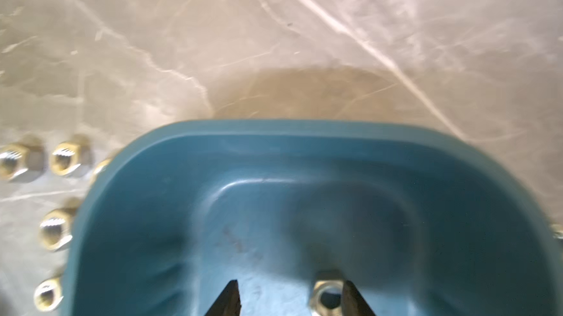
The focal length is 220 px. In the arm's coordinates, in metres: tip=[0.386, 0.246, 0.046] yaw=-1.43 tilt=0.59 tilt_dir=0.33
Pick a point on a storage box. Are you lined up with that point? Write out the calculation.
Storage box: pixel (272, 128)
Spot straight below the gripper: (295, 264)
Error right in the image ≈ -0.002 m
Error up in the image ≈ 0.061 m
Image right, in the arm's axes = (cos(yaw), sin(yaw)) = (cos(-1.43), sin(-1.43)) = (0.140, -0.990)
Image up, in the arm's axes = (-sin(yaw), cos(yaw)) = (0.990, 0.140)
Move = error right · image right + error up · image up = -0.002 · (0.140, -0.990) + 0.061 · (0.990, 0.140) = (0.060, 0.011) m
Target = tip + move = (0.386, 0.246) + (0.060, 0.011) = (0.446, 0.257) m
Distance to move = √(0.060² + 0.011²) = 0.061 m
Lined up (within 0.02 m)? 0.061 ≥ 0.02, so no
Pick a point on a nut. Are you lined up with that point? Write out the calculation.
Nut: pixel (326, 303)
Spot straight below the gripper: (295, 264)
Error right in the image ≈ 0.019 m
Error up in the image ≈ -0.020 m
Image right, in the arm's axes = (cos(yaw), sin(yaw)) = (cos(-1.43), sin(-1.43)) = (0.140, -0.990)
Image up, in the arm's axes = (-sin(yaw), cos(yaw)) = (0.990, 0.140)
Move = error right · image right + error up · image up = 0.019 · (0.140, -0.990) + (-0.020) · (0.990, 0.140) = (-0.017, -0.022) m
Target = tip + move = (0.386, 0.246) + (-0.017, -0.022) = (0.369, 0.224) m
Distance to move = √((-0.017)² + (-0.022)²) = 0.028 m
Lined up (within 0.02 m)? 0.028 ≥ 0.02, so no
